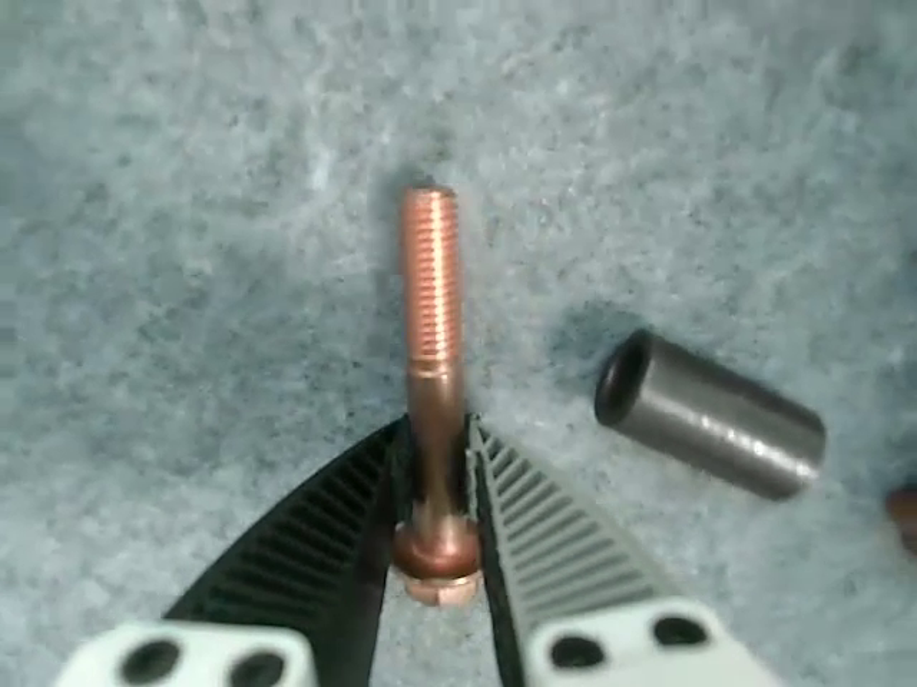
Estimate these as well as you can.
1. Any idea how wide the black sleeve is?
17 millimeters
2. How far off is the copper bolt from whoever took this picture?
104 millimeters
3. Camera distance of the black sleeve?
105 millimeters
